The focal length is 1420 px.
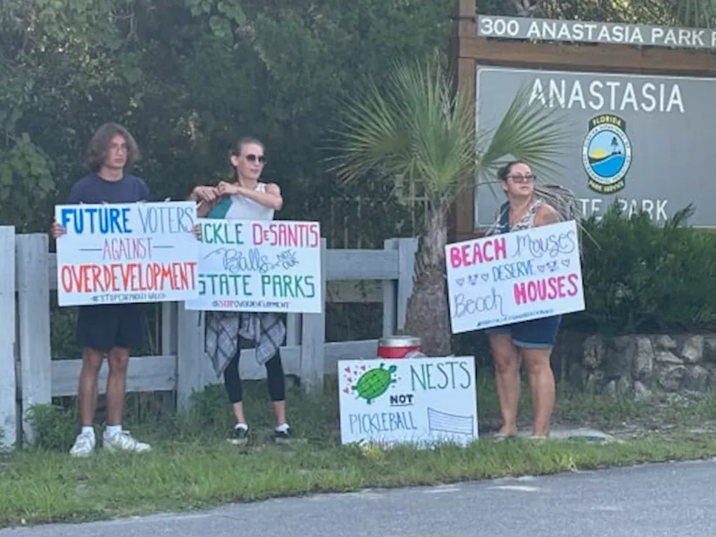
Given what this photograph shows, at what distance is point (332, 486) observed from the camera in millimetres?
7547

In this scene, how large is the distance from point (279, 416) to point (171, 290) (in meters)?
1.03

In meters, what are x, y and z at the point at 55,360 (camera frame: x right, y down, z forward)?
(-2.03, 0.62, 9.59)

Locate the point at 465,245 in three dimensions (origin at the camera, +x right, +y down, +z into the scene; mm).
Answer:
(680, -145, 8957)

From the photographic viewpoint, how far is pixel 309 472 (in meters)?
7.78

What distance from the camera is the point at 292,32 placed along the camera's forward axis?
9819 mm

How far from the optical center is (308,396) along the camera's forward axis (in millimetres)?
9898

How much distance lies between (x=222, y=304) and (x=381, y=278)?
1941 millimetres

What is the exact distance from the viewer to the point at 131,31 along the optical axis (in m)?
10.5

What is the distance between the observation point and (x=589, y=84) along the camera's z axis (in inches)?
454

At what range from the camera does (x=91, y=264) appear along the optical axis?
8.47 metres

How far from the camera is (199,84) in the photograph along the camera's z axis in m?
10.1

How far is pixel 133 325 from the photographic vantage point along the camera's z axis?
862 centimetres

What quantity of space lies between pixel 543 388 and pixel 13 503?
337 cm

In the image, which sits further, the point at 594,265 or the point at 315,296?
the point at 594,265

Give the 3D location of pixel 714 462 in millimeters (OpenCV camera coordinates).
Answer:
(2095, 1139, 8305)

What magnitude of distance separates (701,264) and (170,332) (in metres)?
4.10

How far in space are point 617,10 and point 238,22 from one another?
4654mm

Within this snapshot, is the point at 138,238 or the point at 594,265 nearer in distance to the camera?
the point at 138,238

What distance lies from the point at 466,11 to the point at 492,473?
433cm

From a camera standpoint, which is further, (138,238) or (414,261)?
(414,261)
